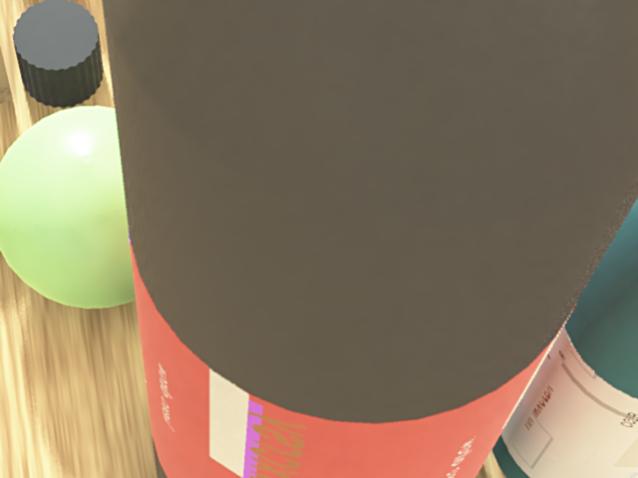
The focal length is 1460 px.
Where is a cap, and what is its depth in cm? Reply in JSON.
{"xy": [59, 53], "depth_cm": 43.8}
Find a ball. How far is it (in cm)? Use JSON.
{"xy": [68, 210], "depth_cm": 38.2}
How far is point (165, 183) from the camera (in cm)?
20.8
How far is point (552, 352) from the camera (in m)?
0.344
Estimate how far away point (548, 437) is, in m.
0.371
